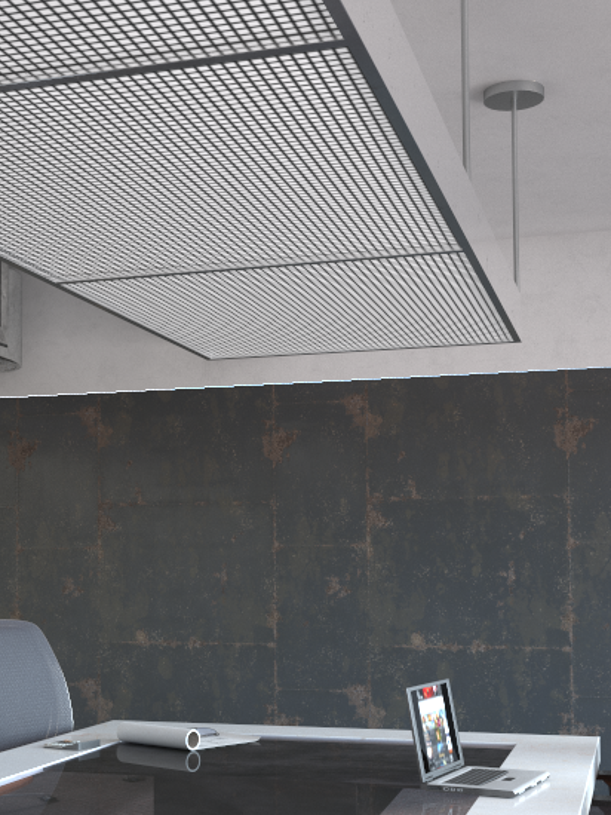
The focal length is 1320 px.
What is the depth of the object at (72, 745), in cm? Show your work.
Opposite edges: (42, 747), (101, 745)
Actual span: about 20.5 cm
Span in the image = sqrt((101 - 42)^2 + (747 - 745)^2) = 59 px
Distance from the camera = focal length * actual span / span in the image = 1320 * 20.5 / 59 = 458.6 cm
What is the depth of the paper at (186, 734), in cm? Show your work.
Opposite edges: (115, 726), (259, 738)
Actual span: about 51.6 cm
Span in the image = sqrt((259 - 115)^2 + (738 - 726)^2) = 144 px
Distance from the camera = focal length * actual span / span in the image = 1320 * 51.6 / 144 = 473.0 cm
